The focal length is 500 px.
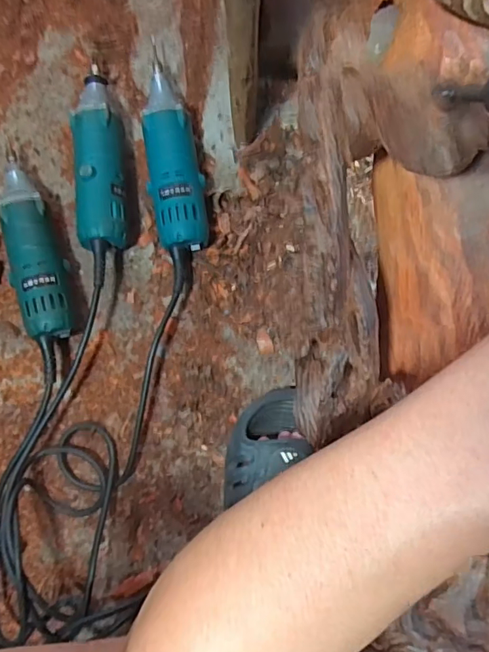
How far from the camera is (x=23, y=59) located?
1.926 ft

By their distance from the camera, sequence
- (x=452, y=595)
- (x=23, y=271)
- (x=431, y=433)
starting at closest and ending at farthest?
(x=431, y=433) < (x=452, y=595) < (x=23, y=271)

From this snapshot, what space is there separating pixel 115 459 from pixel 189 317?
0.169 m

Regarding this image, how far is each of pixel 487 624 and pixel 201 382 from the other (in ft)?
1.061

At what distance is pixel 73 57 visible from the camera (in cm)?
59.1

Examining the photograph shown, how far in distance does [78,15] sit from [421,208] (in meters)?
0.545

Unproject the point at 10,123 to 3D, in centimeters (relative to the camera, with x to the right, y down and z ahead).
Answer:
(-27.4, -23.7, 58.2)

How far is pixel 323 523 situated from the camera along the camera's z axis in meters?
0.164

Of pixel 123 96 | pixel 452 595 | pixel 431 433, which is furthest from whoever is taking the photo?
pixel 123 96

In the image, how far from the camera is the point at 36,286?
49.7 centimetres

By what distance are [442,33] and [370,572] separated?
21.1 cm

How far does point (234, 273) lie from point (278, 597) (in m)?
0.398

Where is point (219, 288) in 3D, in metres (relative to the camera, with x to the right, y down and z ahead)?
(-0.027, -0.041, 0.540)

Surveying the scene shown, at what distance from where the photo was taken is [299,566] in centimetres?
16.9

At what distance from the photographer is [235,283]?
0.538m

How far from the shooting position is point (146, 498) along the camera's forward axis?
52.6cm

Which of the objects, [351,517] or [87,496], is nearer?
[351,517]

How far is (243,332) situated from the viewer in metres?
0.538

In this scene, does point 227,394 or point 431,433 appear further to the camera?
point 227,394

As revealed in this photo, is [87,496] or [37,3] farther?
[37,3]

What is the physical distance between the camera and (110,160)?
0.516m

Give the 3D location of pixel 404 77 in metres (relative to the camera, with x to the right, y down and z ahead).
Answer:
(0.068, -0.105, 0.211)

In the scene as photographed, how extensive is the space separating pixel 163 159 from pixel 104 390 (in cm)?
25.1
